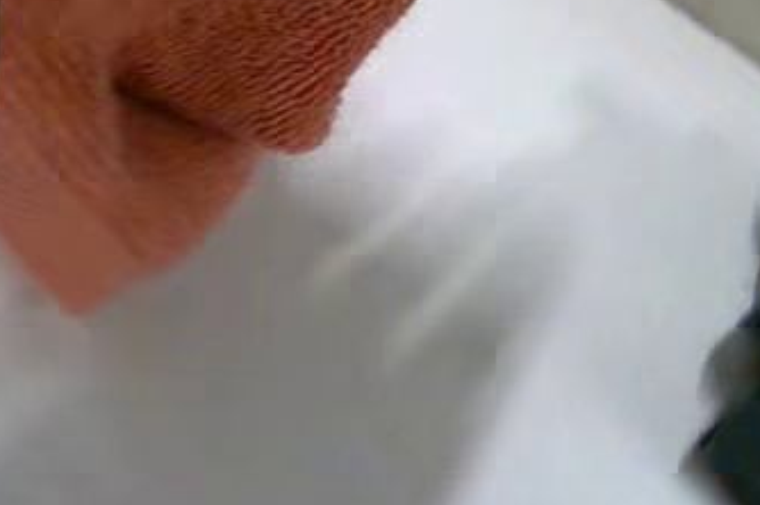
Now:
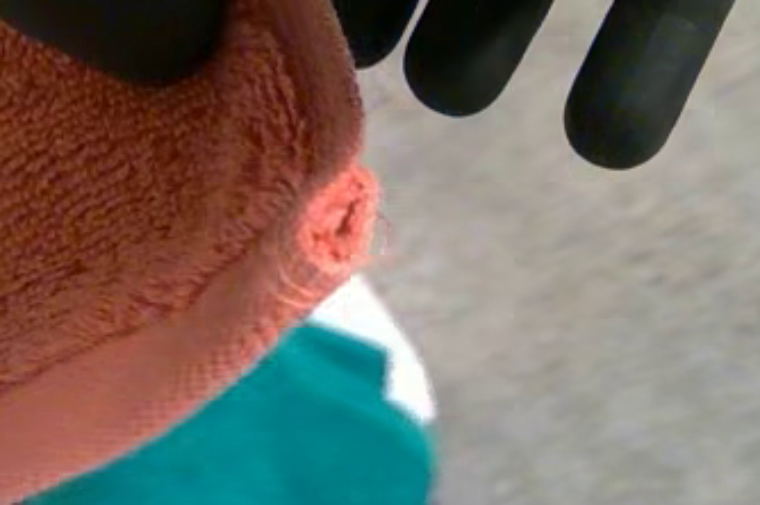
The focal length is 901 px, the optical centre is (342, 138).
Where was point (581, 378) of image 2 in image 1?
out of view
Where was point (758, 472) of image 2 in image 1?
out of view
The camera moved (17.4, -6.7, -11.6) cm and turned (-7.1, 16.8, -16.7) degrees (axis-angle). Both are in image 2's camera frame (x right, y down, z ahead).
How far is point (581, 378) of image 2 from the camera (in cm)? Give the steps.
Same point in image 1: out of view, so can't triangulate
Depth by eye ≈ 73.3 cm
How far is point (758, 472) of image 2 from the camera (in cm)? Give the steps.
Same point in image 1: out of view, so can't triangulate
Depth by eye ≈ 70.9 cm
